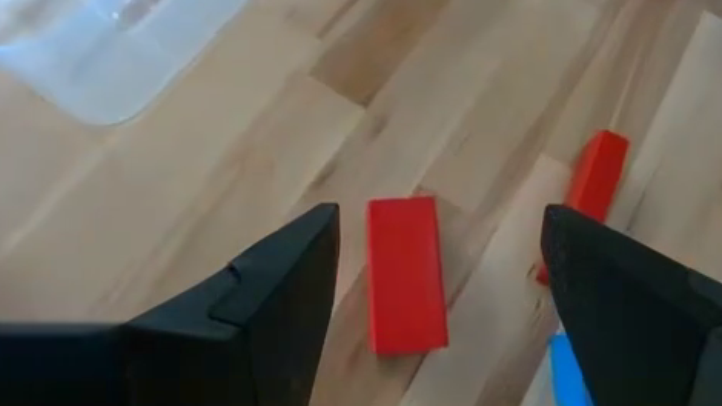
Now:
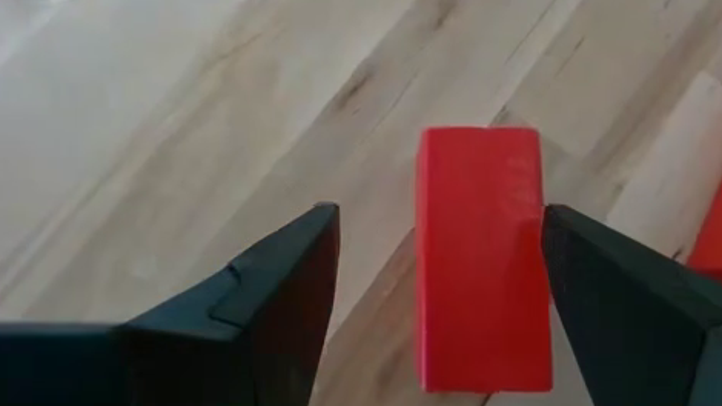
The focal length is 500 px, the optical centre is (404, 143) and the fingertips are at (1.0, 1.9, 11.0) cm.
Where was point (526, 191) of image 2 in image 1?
[428, 236]
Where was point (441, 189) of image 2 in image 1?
[380, 237]
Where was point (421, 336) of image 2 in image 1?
[371, 328]
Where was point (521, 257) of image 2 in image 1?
[428, 278]
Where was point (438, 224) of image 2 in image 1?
[379, 261]
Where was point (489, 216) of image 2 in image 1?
[409, 254]
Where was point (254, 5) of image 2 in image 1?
[257, 124]
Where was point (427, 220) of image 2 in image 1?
[373, 258]
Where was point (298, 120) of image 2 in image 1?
[289, 198]
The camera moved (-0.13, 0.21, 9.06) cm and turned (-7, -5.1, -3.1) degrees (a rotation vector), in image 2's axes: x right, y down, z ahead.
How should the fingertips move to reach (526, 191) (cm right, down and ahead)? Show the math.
Same point in image 1: (428, 236)
Lens distortion: small
With the camera's turn undone = (428, 236) rotated by (7, 5.1, 3.1) degrees = (469, 177)
Parallax in x = 469 - 526 = -57 px
Pixels from centre = 469 - 404 = 65 px
Depth = (focal length * move right - pixels from centre * move ahead) / parallax = (500 * (-0.13) - 65 * 9.06) / (-57) = (-65 - 588.9) / (-57) = -653.9 / (-57) = 11.5 cm
Right of the camera = (x - centre x) * depth / focal length = (526 - 404) * 11.5 / 500 = 2.8 cm
Down from the camera = (y - centre y) * depth / focal length = (191 - 143) * 11.5 / 500 = 1.1 cm
Offset = (right, down, depth) - fingertips = (2.8, 1.1, 11.5) - (1.0, 1.9, 11.0) = (1.8, -0.8, 0.5) cm
Would closing now pinch that exact spot? maybe
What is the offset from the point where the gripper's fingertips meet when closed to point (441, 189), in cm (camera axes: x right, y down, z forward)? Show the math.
Same point in image 1: (380, 237)
Lens distortion: small, but the parallax is too slight for a reliable depth
Estimated depth: about 11.9 cm
Right of the camera = (x - centre x) * depth / focal length = (441 - 404) * 11.9 / 500 = 0.9 cm
Down from the camera = (y - centre y) * depth / focal length = (189 - 143) * 11.9 / 500 = 1.1 cm
Offset = (right, down, depth) - fingertips = (0.9, 1.1, 11.9) - (1.0, 1.9, 11.0) = (-0.1, -0.8, 0.9) cm
Would closing now pinch that exact spot? maybe
